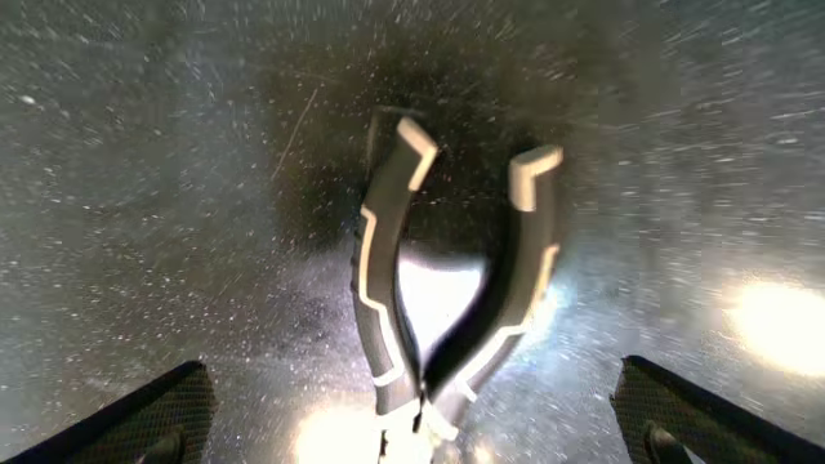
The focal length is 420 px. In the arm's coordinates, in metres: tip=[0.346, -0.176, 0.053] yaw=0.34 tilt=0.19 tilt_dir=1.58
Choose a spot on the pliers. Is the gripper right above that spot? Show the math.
Pliers: at (426, 393)
Going straight down, the gripper lands at: (404, 325)
Offset right in the image ≈ 0.006 m
Offset up in the image ≈ -0.027 m
Image right, in the arm's axes = (cos(yaw), sin(yaw)) = (cos(0.34), sin(0.34)) = (0.943, 0.333)
Image up, in the arm's axes = (-sin(yaw), cos(yaw)) = (-0.333, 0.943)
Move = offset right × image right + offset up × image up = 0.006 × (0.943, 0.333) + (-0.027) × (-0.333, 0.943) = (0.015, -0.023) m
Target = tip + move = (0.346, -0.176) + (0.015, -0.023) = (0.361, -0.199) m
Length of the move = √(0.015² + (-0.023)²) = 0.027 m
Lined up (within 0.02 m)? 0.027 ≥ 0.02, so no
